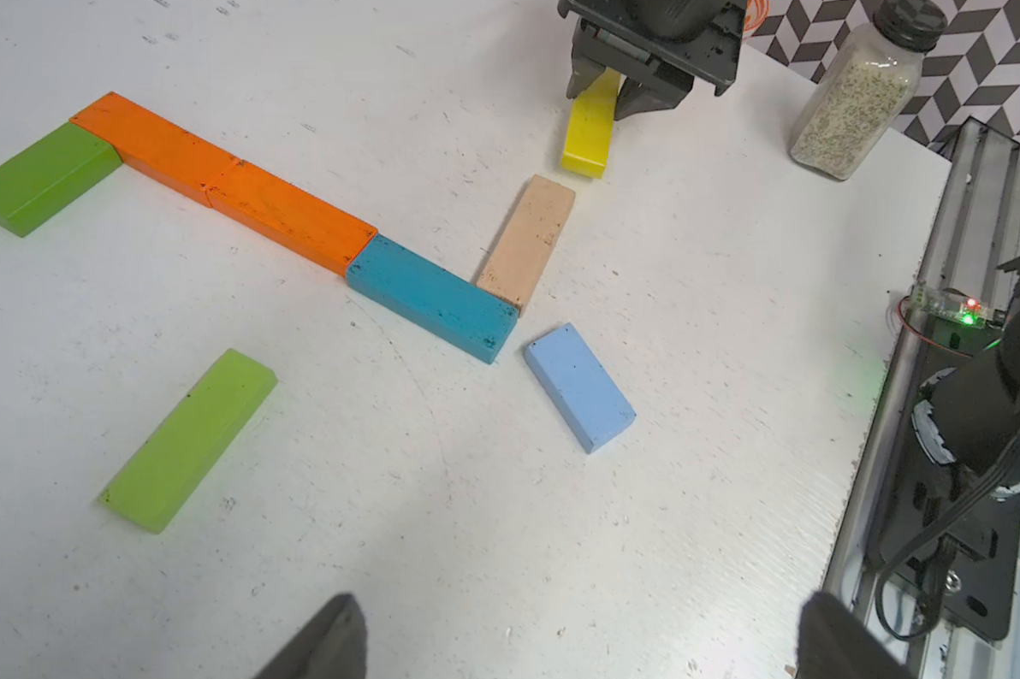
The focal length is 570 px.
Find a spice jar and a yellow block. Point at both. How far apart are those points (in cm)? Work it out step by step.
Spice jar: at (856, 97), depth ≈ 37.8 cm
Yellow block: at (590, 133), depth ≈ 38.7 cm
Offset across the image ≈ 17.3 cm
Depth offset = 38.7 - 37.8 = 0.9 cm
Distance = √(offset across the image² + depth offset²) = √(17.3² + 0.9²) = 17.3 cm
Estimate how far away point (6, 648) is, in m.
0.210
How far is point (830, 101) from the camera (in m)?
0.387
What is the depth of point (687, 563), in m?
0.271
